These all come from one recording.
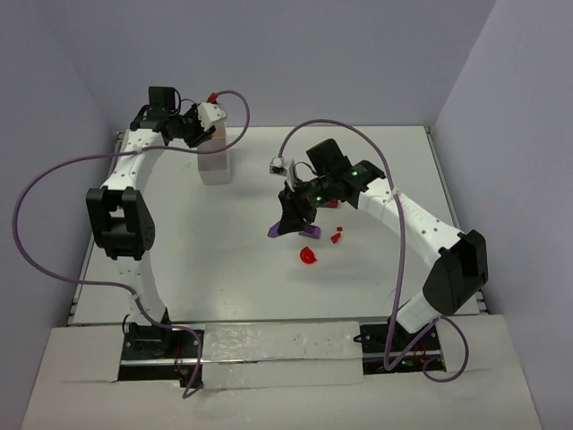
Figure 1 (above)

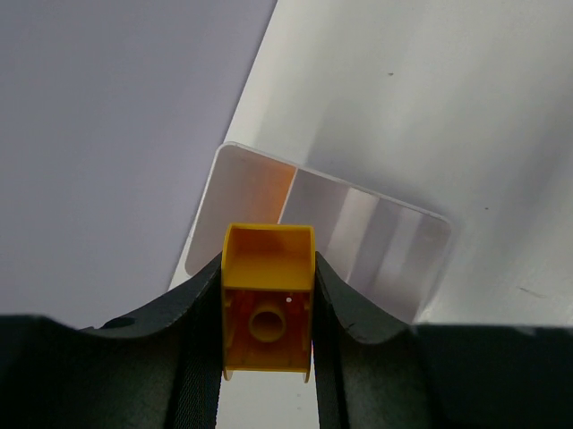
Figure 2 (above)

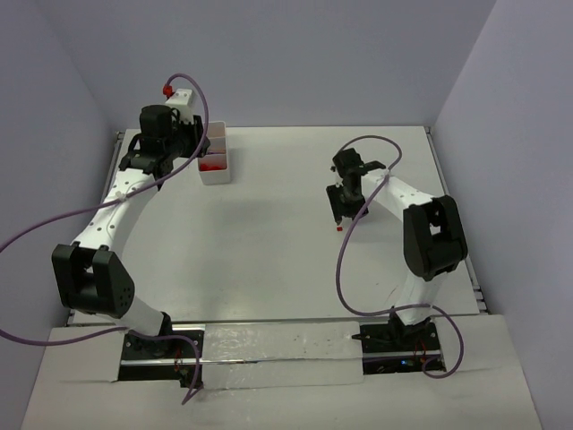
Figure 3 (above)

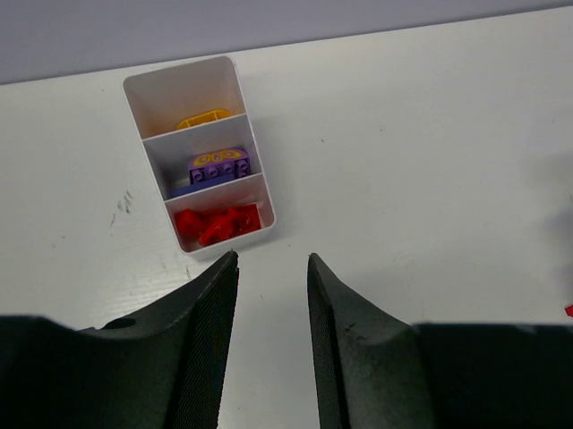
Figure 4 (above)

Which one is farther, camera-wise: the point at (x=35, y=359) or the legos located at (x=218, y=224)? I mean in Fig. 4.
The legos located at (x=218, y=224).
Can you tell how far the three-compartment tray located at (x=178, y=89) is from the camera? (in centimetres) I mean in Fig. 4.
~31.9 cm.
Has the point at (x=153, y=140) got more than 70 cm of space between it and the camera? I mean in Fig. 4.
No.
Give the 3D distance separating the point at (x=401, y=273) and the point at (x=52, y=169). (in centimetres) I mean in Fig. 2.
~28.6 cm.
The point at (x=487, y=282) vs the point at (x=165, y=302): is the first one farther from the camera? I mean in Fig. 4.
Yes.
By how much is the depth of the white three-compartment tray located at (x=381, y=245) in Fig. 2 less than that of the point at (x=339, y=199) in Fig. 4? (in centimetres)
11.9 cm.
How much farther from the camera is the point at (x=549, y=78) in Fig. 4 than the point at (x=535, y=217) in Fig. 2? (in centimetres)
25.6 cm.
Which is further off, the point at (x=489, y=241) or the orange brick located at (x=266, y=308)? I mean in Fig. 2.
The point at (x=489, y=241).
